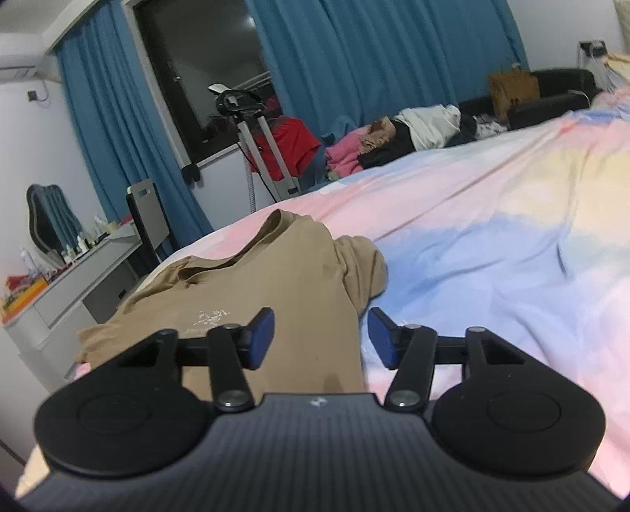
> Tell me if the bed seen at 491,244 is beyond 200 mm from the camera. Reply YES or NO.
YES
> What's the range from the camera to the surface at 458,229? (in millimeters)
352 mm
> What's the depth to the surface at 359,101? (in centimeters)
145.9 cm
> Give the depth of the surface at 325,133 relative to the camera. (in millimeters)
1509 mm
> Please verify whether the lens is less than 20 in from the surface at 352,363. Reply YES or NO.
YES
